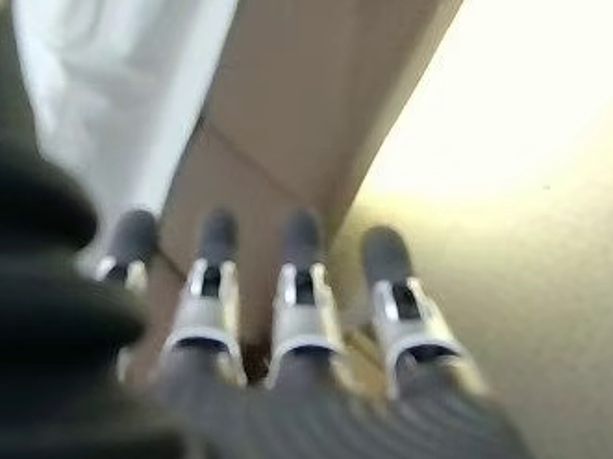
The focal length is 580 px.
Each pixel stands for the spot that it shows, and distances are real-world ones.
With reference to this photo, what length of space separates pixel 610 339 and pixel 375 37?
380 mm

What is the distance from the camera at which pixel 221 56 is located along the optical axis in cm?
54.8

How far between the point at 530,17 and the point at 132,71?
0.392 metres

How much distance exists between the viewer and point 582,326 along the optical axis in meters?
0.648

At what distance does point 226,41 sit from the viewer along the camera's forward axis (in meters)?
0.540

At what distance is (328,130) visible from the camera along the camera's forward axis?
20.57 inches

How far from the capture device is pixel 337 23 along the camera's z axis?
1.583ft

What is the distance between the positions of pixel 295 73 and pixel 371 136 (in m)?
0.089

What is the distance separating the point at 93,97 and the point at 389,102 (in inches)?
10.57

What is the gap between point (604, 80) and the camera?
0.580m

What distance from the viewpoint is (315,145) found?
0.531 m

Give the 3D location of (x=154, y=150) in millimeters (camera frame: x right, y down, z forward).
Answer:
(-161, -83, 592)

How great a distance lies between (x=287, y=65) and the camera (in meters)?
0.516

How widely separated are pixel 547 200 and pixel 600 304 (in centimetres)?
10.7

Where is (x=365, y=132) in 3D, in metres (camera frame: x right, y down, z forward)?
(0.051, -0.088, 0.524)

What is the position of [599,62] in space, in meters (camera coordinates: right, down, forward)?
(0.267, -0.160, 0.577)

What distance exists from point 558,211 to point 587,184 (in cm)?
3.8

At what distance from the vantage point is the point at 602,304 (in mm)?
634
